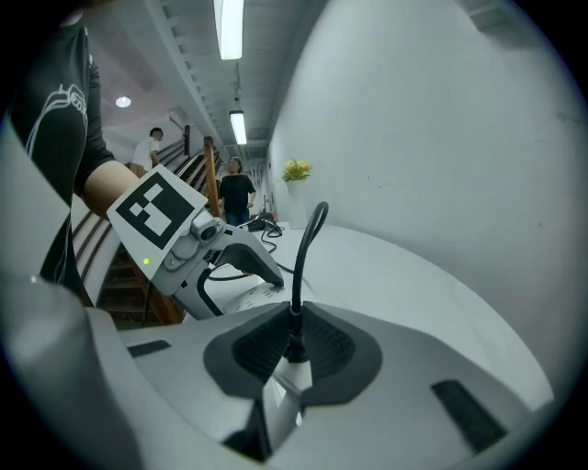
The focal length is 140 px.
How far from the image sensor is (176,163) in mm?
3127

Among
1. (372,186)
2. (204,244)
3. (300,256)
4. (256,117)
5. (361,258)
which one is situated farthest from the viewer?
(256,117)

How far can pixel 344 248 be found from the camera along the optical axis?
0.392 m

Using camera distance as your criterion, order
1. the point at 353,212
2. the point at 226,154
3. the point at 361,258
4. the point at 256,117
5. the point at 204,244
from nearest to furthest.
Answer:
the point at 204,244 → the point at 361,258 → the point at 353,212 → the point at 256,117 → the point at 226,154

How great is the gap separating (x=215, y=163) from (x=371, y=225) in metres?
3.653

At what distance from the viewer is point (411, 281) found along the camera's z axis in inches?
7.95

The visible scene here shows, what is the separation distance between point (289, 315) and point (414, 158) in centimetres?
45.9

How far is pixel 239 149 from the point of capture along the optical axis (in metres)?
3.144

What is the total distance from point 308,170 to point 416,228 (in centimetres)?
50.5

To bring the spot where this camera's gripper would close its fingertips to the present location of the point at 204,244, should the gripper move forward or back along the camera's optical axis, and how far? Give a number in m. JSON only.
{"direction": "forward", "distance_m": 0.025}

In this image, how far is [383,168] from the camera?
15.25 inches

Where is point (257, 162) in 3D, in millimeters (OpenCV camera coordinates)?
(-1107, -2107, 3738)

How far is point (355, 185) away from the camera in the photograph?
54.4 centimetres

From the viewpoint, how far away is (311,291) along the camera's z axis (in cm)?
22.4

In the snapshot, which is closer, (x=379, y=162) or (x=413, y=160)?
(x=413, y=160)

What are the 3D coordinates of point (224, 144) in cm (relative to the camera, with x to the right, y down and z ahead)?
(-182.4, -232.2, 297.9)

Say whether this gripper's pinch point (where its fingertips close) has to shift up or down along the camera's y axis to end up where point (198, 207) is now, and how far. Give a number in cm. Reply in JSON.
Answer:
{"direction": "up", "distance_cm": 8.0}

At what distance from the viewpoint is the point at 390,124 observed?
1.028 feet

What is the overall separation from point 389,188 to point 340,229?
26.7 cm

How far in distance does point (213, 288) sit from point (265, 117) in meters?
3.095

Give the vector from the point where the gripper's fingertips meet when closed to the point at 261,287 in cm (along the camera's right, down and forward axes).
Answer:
(-4.3, 2.7, 8.8)

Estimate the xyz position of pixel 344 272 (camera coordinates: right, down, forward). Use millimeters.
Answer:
(102, 78, 270)

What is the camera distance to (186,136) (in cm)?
338.1

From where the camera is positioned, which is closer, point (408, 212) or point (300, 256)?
point (300, 256)

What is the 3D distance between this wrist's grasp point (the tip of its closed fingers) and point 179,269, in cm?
10.7

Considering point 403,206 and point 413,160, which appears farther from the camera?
point 403,206

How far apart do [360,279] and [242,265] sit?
8.18 inches
